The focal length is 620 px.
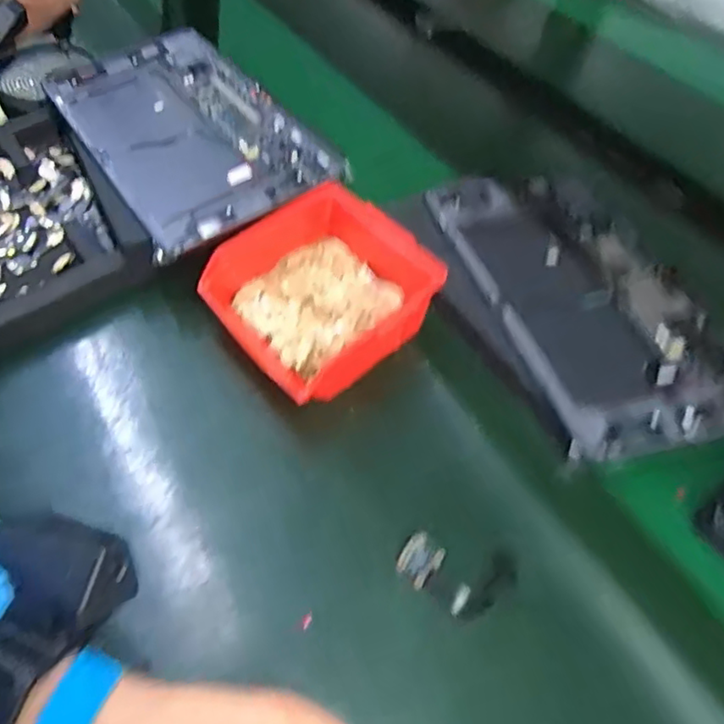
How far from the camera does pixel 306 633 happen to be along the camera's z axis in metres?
0.374

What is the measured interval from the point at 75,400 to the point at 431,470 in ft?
0.787

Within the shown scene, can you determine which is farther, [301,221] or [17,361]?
[301,221]

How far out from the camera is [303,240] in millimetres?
488

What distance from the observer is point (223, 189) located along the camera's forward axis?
0.469 meters

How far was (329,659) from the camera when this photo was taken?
37.0 cm

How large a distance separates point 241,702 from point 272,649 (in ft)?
0.303

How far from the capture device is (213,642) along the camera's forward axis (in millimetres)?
360

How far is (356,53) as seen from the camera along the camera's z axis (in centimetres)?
89.4

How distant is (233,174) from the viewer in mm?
476

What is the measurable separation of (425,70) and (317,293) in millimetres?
571

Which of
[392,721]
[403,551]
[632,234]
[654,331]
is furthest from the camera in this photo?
[632,234]

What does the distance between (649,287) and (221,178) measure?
345 millimetres

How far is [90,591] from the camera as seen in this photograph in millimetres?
259

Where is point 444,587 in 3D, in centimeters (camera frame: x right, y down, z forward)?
(4.0, 12.1, 39.9)

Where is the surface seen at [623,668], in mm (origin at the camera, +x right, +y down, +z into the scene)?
(128, 151, 392)

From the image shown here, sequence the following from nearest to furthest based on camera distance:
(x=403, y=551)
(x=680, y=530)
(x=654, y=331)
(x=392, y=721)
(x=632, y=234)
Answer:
(x=392, y=721) → (x=403, y=551) → (x=680, y=530) → (x=654, y=331) → (x=632, y=234)

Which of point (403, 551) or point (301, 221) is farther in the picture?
point (301, 221)

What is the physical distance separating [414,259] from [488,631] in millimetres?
218

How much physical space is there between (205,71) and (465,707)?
50.8 centimetres

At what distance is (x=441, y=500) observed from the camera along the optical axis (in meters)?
0.423

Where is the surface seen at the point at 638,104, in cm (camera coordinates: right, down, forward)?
(42.0, -41.2, 100.8)

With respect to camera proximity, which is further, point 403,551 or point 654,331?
point 654,331
